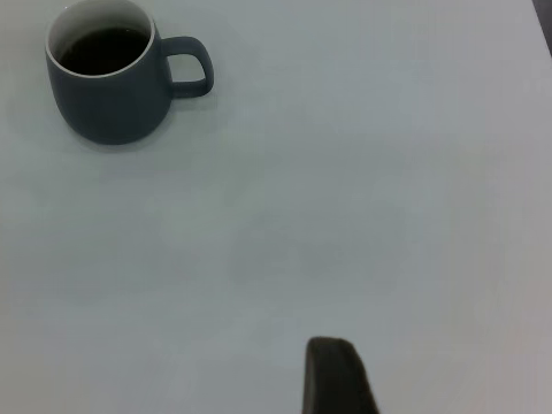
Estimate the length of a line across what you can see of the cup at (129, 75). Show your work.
Real span ~ 11.3 cm
Edges: (78, 3), (161, 121)
Span in pixels = sqrt((161 - 78)**2 + (121 - 3)**2) = 144 px
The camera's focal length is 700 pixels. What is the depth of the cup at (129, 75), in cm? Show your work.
Distance = focal length * real span / span in pixels = 700 * 11.3 / 144 = 54.9 cm
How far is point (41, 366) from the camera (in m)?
0.486
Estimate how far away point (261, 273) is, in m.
0.515
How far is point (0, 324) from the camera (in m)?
0.503
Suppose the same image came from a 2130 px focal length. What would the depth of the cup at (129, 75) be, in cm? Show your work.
Distance = focal length * real span / span in pixels = 2130 * 11.3 / 144 = 167.1 cm
